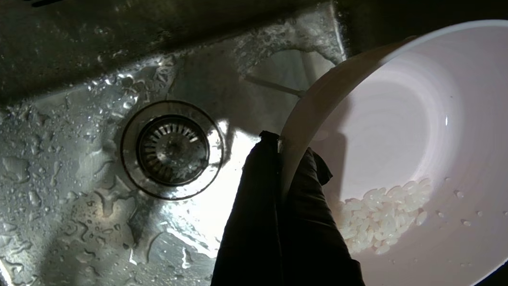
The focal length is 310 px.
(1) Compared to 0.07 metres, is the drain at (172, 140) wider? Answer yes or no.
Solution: Yes
